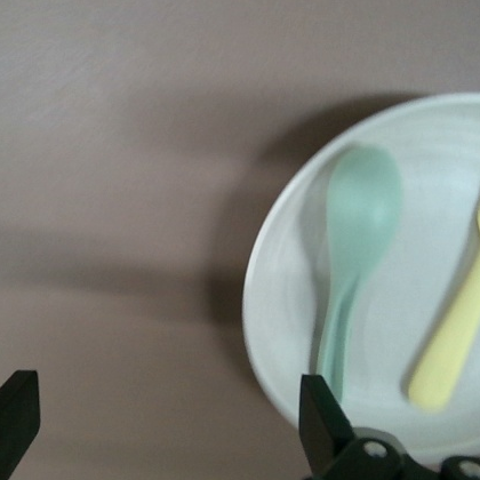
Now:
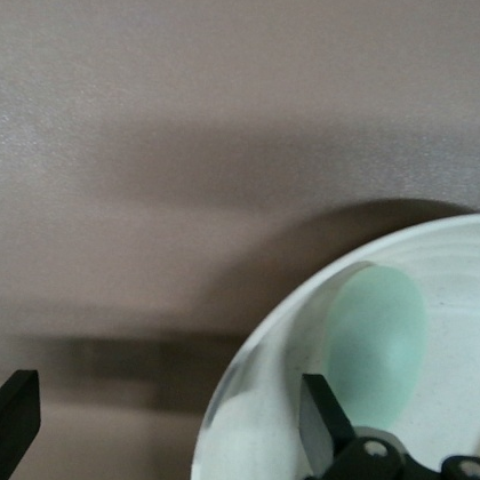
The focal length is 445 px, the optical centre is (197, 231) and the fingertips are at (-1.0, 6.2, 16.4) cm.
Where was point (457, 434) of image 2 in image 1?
[432, 278]
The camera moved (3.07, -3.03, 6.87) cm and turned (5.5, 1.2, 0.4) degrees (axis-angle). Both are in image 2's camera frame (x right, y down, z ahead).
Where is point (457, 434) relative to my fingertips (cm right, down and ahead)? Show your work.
In image 1: (432, 278)
Lens distortion: small
With the camera's turn undone = (432, 278) rotated by (-5.5, -1.2, -0.4) degrees = (424, 319)
Disparity in y = 319 - 434 = -115 px
Pixels from centre = 319 - 231 = 88 px
Depth = (focal length * move down - pixels from centre * move ahead) / disparity = (445 * (-3.03) - 88 * 6.87) / (-115) = (-1348.35 - 604.56) / (-115) = -1952.91 / (-115) = 17.0 cm
Right of the camera: about 10.1 cm
Down from the camera: about 7.9 cm
From the fingertips = (right, down, depth) - fingertips = (10.1, 7.9, 17.0) - (-1.0, 6.2, 16.4) = (11.1, 1.7, 0.6) cm
If I closed now, would that point be between the fingertips? no
